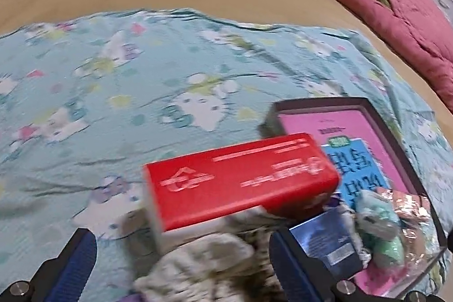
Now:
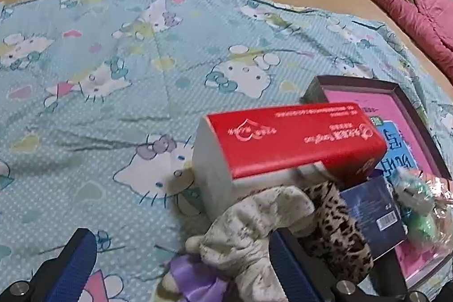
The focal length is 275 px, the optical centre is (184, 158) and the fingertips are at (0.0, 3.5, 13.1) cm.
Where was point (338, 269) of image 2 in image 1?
out of view
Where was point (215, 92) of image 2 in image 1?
[169, 128]
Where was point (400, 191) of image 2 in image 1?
[360, 219]
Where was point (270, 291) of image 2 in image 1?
out of view
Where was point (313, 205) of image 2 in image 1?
[252, 249]
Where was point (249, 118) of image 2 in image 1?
[187, 166]
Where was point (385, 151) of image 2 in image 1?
[340, 181]
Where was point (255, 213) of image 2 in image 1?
[189, 260]
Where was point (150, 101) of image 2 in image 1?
[106, 143]
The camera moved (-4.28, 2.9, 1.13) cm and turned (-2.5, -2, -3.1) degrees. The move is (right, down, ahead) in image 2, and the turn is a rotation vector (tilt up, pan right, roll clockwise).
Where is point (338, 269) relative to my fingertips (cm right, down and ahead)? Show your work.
Match in image 1: out of view, so can't triangulate
Estimated depth ≈ 19.1 cm
Right of the camera ≈ 13.0 cm
Down from the camera ≈ 9.3 cm
From the fingertips = (right, down, depth) - fingertips = (13.0, 9.3, 19.1) - (0.0, 3.5, 13.1) = (13.0, 5.8, 6.0) cm
Would the fingertips close on that exact spot? no
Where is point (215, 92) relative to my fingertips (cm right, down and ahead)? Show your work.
Match in image 1: (169, 128)
Lens distortion: small
Corrected for the turn = (169, 128) rotated by (2.5, 2, 3.1) degrees = (181, 115)
Parallax in x = 181 - 215 = -34 px
Pixels from centre = 181 - 184 = -3 px
Depth = (focal length × move right - pixels from centre × move ahead) / parallax = (275 × (-4.28) - (-3) × 1.13) / (-34) = (-1177 - (-3.39)) / (-34) = -1173.61 / (-34) = 34.5 cm
Right of the camera ≈ 3.9 cm
Down from the camera ≈ -8.6 cm
From the fingertips = (right, down, depth) - fingertips = (3.9, -8.6, 34.5) - (0.0, 3.5, 13.1) = (3.9, -12.1, 21.4) cm
Would the fingertips close on that exact spot? no
